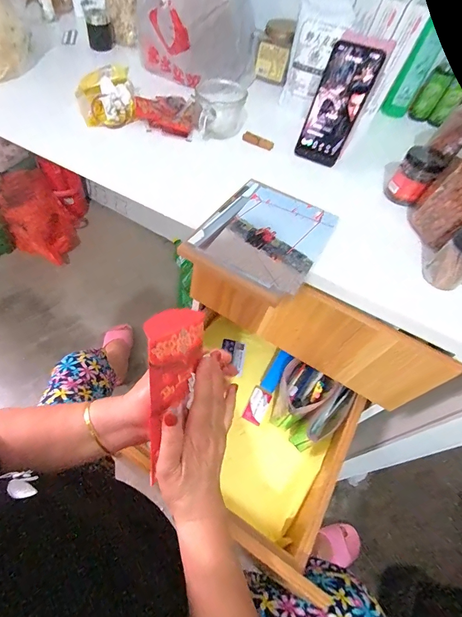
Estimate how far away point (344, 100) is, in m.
0.534
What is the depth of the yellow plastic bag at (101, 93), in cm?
63.3
